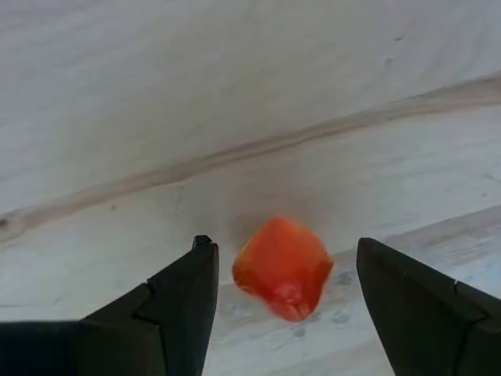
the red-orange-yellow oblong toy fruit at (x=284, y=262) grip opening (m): 0.027
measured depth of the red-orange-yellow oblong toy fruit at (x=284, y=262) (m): 0.099
